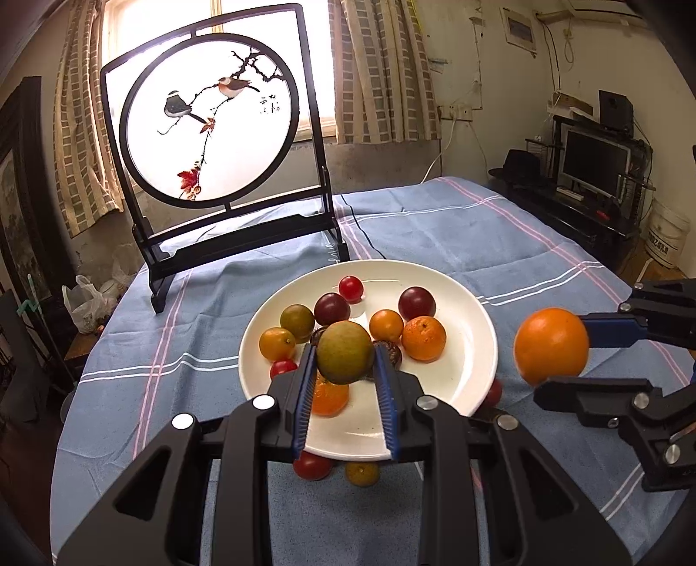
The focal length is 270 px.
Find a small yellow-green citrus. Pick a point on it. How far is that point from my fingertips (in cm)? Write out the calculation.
Where the fingertips would meet: pixel (343, 356), depth: about 13.1 cm
Small yellow-green citrus: pixel (345, 352), depth: about 10.8 cm
Forward = object depth - fingertip depth = 10.8 - 13.1 = -2.3 cm
Right of the fingertips: about 0.1 cm
Down from the fingertips: about -0.8 cm
Distance = sqrt(forward^2 + right^2 + down^2) = sqrt((-2.3)^2 + 0.1^2 + (-0.8)^2) = 2.4 cm
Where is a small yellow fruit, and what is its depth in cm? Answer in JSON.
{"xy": [362, 473], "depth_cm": 15.7}
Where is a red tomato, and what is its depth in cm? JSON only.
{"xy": [312, 465], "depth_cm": 16.5}
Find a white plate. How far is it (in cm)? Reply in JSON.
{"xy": [474, 348], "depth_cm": 23.8}
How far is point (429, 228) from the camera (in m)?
0.49
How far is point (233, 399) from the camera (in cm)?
24.0
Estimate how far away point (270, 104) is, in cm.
34.2
